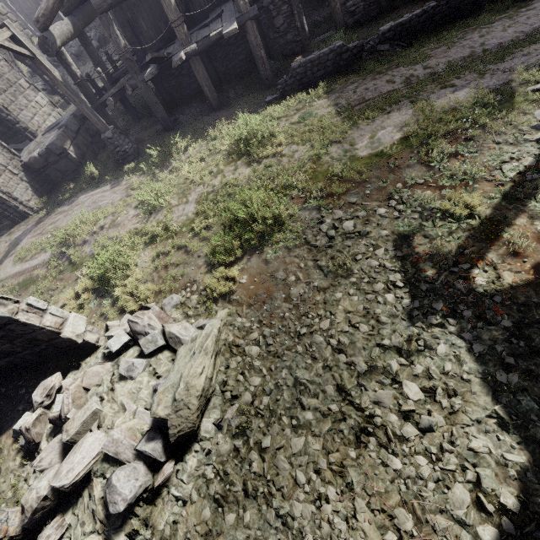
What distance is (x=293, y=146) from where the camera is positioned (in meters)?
7.85

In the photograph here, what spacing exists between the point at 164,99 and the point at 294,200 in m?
10.4

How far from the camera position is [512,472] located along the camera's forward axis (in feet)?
9.99

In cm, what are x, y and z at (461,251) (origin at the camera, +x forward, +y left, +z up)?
(456, -323, 31)

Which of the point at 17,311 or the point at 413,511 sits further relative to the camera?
the point at 17,311

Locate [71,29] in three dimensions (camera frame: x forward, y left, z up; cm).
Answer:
(1048, 771, 935)

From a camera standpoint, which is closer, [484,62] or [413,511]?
[413,511]

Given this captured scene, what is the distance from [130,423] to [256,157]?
7.16m

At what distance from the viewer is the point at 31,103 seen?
1366 cm

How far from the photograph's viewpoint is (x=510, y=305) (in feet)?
12.9

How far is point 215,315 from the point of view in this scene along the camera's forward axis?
5.61 m

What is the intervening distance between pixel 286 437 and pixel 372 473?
1.21m

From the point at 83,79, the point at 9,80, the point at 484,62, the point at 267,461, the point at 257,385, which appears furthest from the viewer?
the point at 9,80

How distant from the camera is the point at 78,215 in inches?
393

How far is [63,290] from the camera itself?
25.9 ft

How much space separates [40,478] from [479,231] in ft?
27.3

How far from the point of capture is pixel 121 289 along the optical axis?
22.4 feet

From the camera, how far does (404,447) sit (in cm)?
349

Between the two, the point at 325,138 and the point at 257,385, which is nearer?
the point at 257,385

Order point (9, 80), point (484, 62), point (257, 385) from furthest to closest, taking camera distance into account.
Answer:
point (9, 80)
point (484, 62)
point (257, 385)

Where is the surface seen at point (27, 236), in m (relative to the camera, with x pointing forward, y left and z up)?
(10.43, 9.37, 1.29)

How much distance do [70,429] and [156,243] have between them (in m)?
4.68

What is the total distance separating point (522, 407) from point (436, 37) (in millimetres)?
10550
